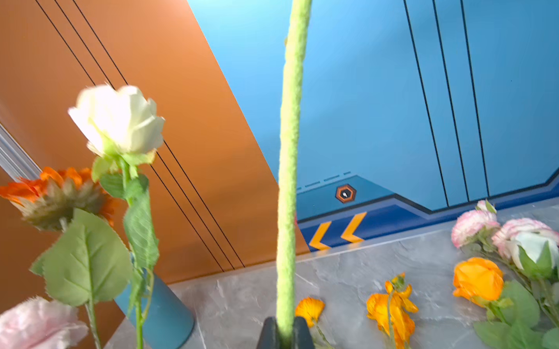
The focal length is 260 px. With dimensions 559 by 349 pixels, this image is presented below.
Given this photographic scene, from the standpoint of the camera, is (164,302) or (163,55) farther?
(164,302)

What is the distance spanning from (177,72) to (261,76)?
17.1 centimetres

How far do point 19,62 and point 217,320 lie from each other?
2.226ft

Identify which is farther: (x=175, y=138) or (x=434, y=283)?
(x=175, y=138)

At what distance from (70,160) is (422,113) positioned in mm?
822

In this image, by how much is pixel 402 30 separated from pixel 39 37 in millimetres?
695

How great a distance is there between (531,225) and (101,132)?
541mm

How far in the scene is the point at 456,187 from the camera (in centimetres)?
51.4

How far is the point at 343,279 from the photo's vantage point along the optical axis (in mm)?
523

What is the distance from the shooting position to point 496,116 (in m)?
0.444

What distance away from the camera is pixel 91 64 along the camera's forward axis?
0.552 meters

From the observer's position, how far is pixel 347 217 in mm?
596

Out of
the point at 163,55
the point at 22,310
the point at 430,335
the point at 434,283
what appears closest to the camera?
the point at 22,310

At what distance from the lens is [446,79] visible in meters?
0.437

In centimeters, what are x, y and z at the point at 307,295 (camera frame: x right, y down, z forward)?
(5.7, 23.2, 53.2)

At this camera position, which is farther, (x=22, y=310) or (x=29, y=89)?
(x=29, y=89)

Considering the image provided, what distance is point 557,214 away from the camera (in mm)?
430

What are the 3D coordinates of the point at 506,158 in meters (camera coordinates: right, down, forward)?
(0.416, -0.027, 0.471)

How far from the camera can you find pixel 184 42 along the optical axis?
1.623 ft

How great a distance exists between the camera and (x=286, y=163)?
0.270 ft

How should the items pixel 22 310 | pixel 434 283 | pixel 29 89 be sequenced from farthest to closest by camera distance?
pixel 29 89 → pixel 434 283 → pixel 22 310

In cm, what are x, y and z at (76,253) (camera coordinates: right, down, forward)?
(-19.9, 7.3, 26.1)

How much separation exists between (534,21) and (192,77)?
0.563 m
